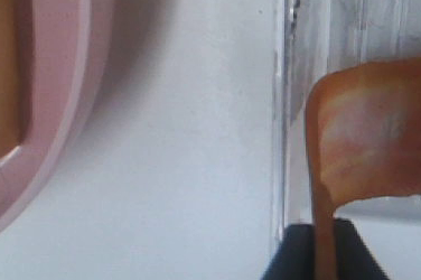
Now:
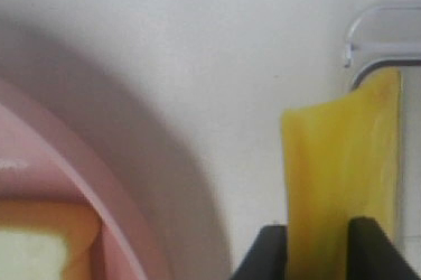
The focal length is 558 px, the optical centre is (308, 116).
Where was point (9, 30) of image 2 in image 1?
out of view
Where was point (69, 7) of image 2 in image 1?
out of view
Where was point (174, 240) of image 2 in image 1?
out of view
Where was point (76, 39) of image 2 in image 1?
out of view
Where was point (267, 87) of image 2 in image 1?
out of view
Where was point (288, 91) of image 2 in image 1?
out of view
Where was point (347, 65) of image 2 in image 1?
out of view
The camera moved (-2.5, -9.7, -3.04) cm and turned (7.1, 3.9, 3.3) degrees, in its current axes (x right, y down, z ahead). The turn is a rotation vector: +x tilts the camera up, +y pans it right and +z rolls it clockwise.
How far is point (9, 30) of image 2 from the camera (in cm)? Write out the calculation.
Same point in image 1: out of view, so can't triangulate
Depth ≈ 17.5 cm
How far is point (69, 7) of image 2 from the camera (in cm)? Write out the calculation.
Same point in image 1: out of view, so can't triangulate
Depth ≈ 17.2 cm
